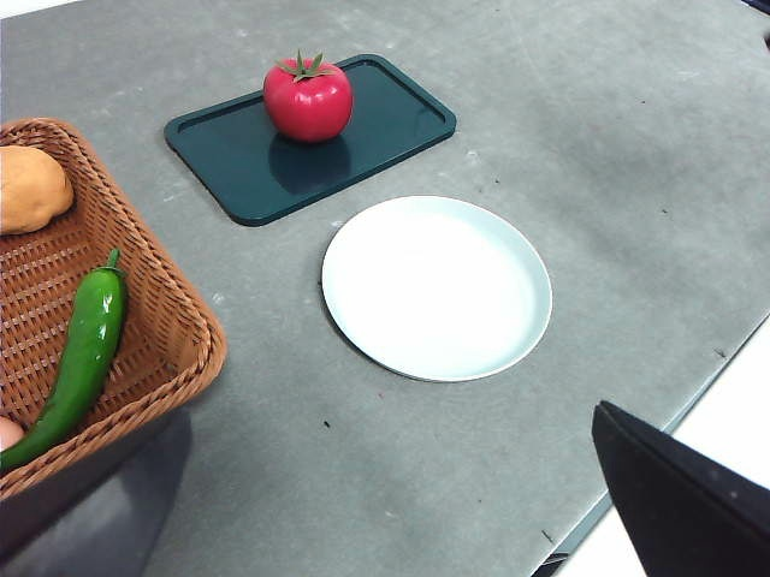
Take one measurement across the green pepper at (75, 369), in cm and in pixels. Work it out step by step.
Physical size ≈ 13.9 cm
Opposite edges: (33, 460), (122, 271)
Size in pixels = sqrt((122 - 33)^2 + (460 - 271)^2) = 209 px
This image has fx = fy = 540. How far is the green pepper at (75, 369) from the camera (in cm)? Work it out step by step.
Depth = focal length * physical size / size in pixels = 540 * 13.9 / 209 = 35.9 cm
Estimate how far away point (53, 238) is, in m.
0.434
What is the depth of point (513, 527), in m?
0.350
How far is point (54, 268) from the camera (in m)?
0.418
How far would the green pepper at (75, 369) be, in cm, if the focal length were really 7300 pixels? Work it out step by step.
Depth = focal length * physical size / size in pixels = 7300 * 13.9 / 209 = 485.5 cm
